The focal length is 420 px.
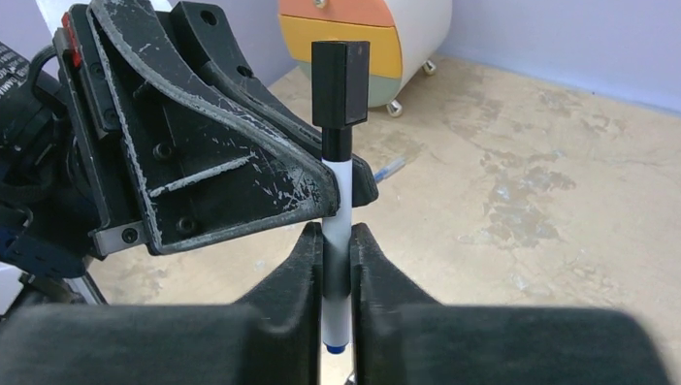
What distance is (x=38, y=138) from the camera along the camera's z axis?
0.681 feet

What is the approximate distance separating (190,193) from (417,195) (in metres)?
0.455

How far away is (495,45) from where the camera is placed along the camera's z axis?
0.727m

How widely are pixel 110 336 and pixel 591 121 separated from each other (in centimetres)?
68.9

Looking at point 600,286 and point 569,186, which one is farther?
point 569,186

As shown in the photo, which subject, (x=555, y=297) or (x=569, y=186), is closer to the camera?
(x=555, y=297)

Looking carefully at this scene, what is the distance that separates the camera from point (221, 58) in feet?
0.545

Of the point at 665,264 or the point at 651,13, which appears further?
the point at 651,13

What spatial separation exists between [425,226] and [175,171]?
16.86 inches

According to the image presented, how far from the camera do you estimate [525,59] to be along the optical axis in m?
0.704

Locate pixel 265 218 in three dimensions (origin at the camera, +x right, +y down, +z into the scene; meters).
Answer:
(-0.024, 0.008, 0.137)

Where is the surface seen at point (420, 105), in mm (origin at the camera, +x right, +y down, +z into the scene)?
(136, -149, 711)

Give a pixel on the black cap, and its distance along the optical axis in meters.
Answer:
[340, 80], 0.108 meters

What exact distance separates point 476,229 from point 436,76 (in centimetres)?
34.6

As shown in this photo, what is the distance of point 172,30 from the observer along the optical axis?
0.172 meters

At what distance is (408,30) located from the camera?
1.918ft

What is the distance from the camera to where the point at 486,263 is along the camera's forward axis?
0.492 meters

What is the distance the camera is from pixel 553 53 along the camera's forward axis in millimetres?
665
